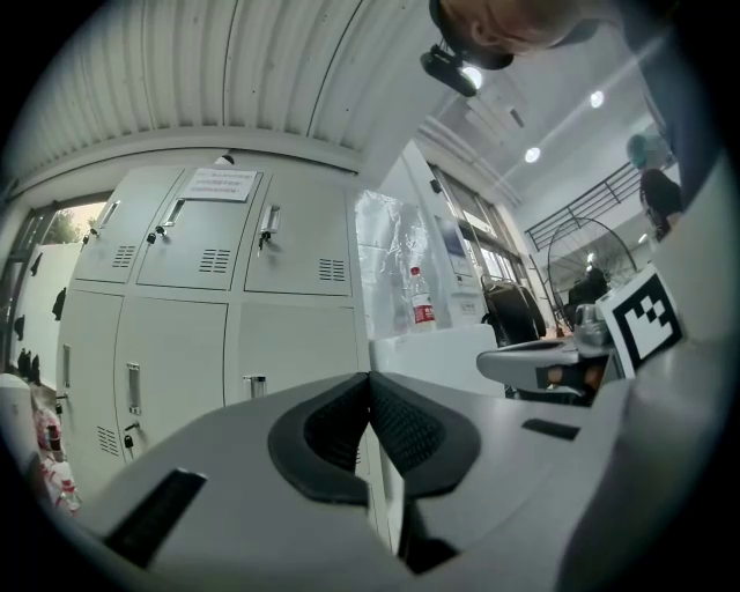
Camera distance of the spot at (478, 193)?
4.11 meters
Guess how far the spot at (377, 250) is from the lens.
0.65 meters
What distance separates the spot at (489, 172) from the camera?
3.54 meters
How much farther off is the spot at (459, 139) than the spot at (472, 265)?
1.18 meters
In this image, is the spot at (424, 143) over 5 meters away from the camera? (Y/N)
N
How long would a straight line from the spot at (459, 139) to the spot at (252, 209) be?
4.58 meters
